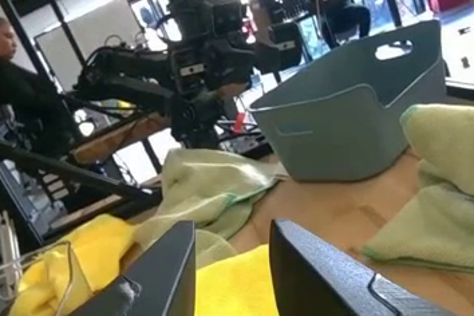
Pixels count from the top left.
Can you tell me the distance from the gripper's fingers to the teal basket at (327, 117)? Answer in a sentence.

The gap between the jaw tips and the teal basket at (327, 117) is about 431 millimetres.

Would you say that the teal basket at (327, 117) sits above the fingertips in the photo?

Yes.

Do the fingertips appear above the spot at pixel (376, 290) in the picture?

Yes.

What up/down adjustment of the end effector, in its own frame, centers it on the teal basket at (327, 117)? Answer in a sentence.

The up/down move of the end effector in its own frame that lines it up with the teal basket at (327, 117) is 66 millimetres down.

